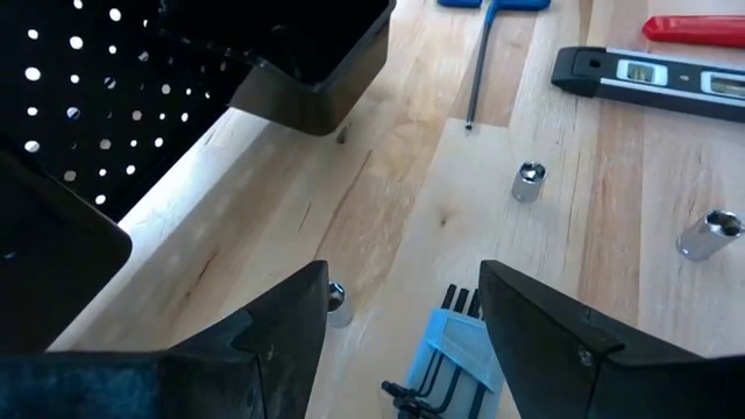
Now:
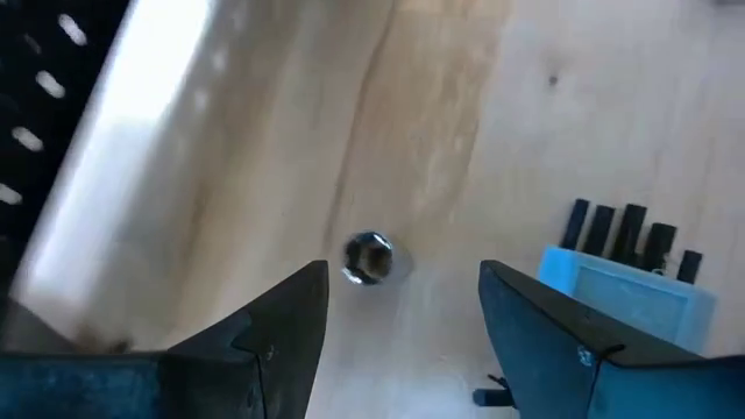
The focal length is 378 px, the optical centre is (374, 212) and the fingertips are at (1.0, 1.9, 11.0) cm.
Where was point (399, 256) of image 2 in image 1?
[346, 309]
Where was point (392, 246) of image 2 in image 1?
[345, 297]
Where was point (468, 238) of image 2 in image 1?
[389, 301]
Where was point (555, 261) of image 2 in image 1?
[436, 314]
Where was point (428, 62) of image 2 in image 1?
[377, 201]
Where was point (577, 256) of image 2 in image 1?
[448, 312]
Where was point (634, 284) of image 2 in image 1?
[476, 327]
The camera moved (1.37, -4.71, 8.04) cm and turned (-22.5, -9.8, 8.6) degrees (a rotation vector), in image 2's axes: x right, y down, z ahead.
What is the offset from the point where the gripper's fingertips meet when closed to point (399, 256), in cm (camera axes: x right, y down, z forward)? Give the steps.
Same point in image 1: (346, 309)
Lens distortion: small
With the camera's turn undone = (346, 309) rotated by (22.5, 9.8, -8.6) degrees = (415, 157)
Shift in y = 157 - 256 = -99 px
Pixels from centre = 157 - 212 = -55 px
Depth = (focal length · move down - pixels from centre · move ahead) / shift = (378 · (-4.71) - (-55) · 8.04) / (-99) = (-1780.38 - (-442.2)) / (-99) = -1338.18 / (-99) = 13.5 cm
Right of the camera = (x - centre x) · depth / focal length = (399 - 374) · 13.5 / 378 = 0.9 cm
Down from the camera = (y - centre y) · depth / focal length = (256 - 212) · 13.5 / 378 = 1.6 cm
From the fingertips = (right, down, depth) - fingertips = (0.9, 1.6, 13.5) - (1.0, 1.9, 11.0) = (-0.1, -0.3, 2.5) cm
Would closing now pinch that exact spot? no
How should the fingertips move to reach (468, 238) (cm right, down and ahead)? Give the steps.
Same point in image 1: (389, 301)
Lens distortion: small
With the camera's turn undone = (389, 301) rotated by (22.5, 9.8, -8.6) degrees = (457, 143)
Shift in y = 143 - 238 = -95 px
Pixels from centre = 143 - 212 = -69 px
Depth = (focal length · move down - pixels from centre · move ahead) / shift = (378 · (-4.71) - (-69) · 8.04) / (-95) = (-1780.38 - (-554.76)) / (-95) = -1225.62 / (-95) = 12.9 cm
Right of the camera = (x - centre x) · depth / focal length = (468 - 374) · 12.9 / 378 = 3.2 cm
Down from the camera = (y - centre y) · depth / focal length = (238 - 212) · 12.9 / 378 = 0.9 cm
From the fingertips = (right, down, depth) - fingertips = (3.2, 0.9, 12.9) - (1.0, 1.9, 11.0) = (2.2, -1.0, 1.9) cm
Would closing now pinch that exact spot? no
